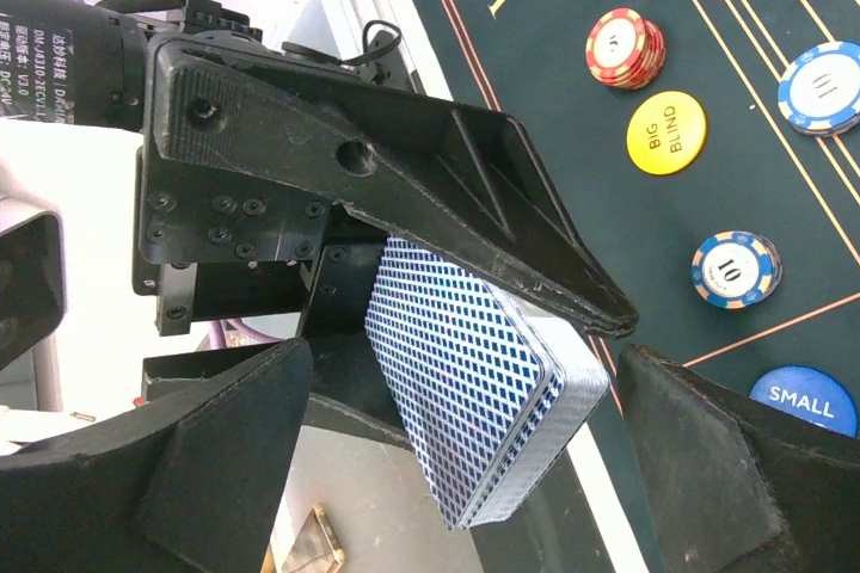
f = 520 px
Query: Does the yellow button near (x=665, y=136) lie left or right of the jaws?
Result: right
Query: Estimate how far from the lens the yellow button near (x=665, y=136) is.
Result: about 12 in
